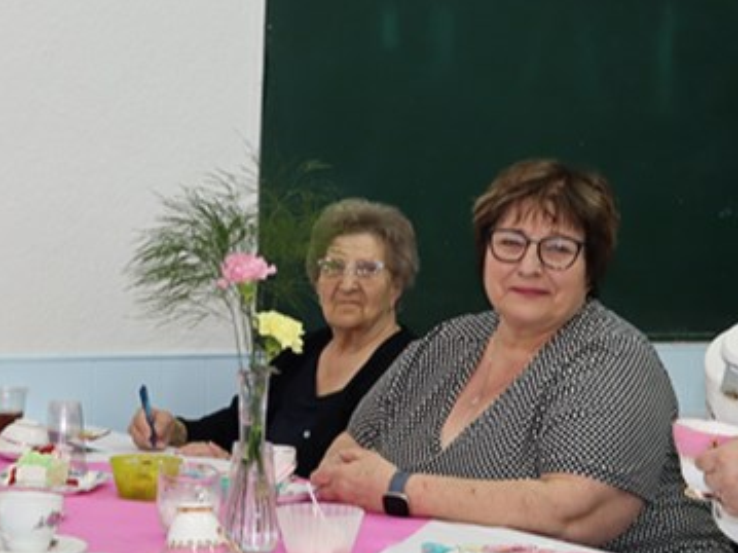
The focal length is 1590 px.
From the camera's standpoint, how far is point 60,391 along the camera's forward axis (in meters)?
3.70

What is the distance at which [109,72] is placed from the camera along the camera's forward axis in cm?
374

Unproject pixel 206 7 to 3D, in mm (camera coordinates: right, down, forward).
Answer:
(-397, -656, 3876)

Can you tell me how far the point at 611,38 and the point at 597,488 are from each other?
2.57 metres

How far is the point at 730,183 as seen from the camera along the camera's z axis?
193 inches

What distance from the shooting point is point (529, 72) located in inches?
175

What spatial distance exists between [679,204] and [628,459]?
8.51ft

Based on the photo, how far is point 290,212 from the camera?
3.97 metres

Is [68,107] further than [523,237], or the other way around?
[68,107]

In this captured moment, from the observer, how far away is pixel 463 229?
14.3 feet

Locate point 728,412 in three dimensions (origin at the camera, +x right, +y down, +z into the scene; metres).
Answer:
(0.41, 0.16, 1.82)

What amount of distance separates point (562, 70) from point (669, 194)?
541 millimetres

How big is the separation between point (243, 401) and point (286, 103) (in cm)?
207

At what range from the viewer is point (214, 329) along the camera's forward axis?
13.0ft

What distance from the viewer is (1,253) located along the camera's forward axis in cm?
361

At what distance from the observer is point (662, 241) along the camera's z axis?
4.76 metres

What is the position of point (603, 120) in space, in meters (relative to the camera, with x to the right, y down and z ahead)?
(0.67, -0.45, 4.62)

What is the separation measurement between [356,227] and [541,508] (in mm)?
1221

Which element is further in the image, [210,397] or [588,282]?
[210,397]

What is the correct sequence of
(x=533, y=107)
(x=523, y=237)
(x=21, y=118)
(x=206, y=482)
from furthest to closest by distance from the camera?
(x=533, y=107) > (x=21, y=118) > (x=523, y=237) > (x=206, y=482)

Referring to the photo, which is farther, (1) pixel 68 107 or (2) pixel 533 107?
(2) pixel 533 107

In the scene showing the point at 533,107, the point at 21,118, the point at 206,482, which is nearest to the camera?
the point at 206,482

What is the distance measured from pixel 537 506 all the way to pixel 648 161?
2621mm
